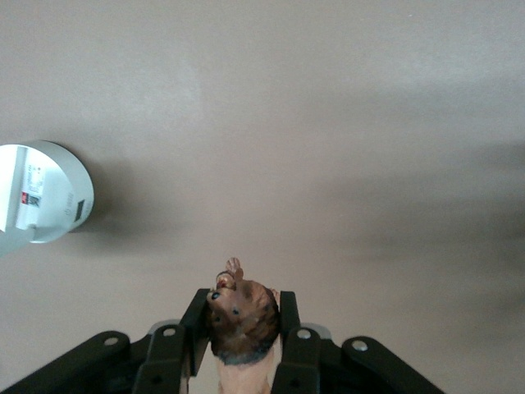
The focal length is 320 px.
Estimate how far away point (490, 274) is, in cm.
39.1
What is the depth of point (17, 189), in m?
0.36
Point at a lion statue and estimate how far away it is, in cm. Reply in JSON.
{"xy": [242, 316], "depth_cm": 13.5}
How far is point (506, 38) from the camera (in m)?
0.32
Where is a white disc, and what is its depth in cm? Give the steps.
Location: (49, 193)
Edge pixels: (47, 141), (47, 242)
Size in the image = 242 - 141 = 101 px
True size ≈ 11.7 cm
Depth = focal length × true size / size in the image = 320 × 11.7 / 101 = 37.1 cm
